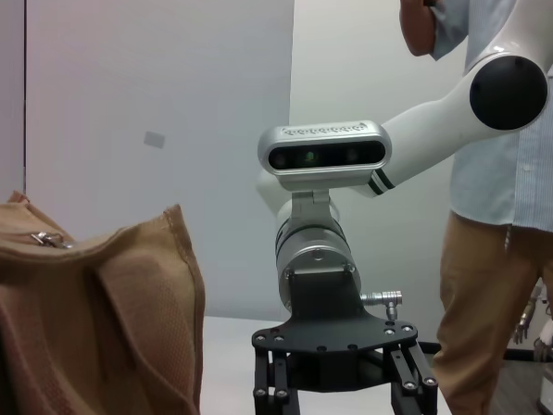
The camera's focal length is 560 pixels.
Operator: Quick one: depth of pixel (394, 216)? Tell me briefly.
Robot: Roughly 209.3 centimeters.
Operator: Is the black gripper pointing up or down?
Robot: Pointing down
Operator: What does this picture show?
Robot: A white robot arm with a camera and a black gripper faces the viewer, with a brown fabric bag on the left and a person in a light blue shirt and tan trousers standing behind it on the right.
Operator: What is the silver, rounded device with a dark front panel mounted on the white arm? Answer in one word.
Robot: Camera
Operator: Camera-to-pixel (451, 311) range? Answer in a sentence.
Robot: I'd estimate 106.8 centimeters.
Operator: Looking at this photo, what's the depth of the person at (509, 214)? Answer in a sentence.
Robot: It's 93.5 centimeters away.
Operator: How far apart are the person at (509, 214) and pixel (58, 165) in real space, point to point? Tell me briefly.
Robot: About 72.3 centimeters, straight-line.
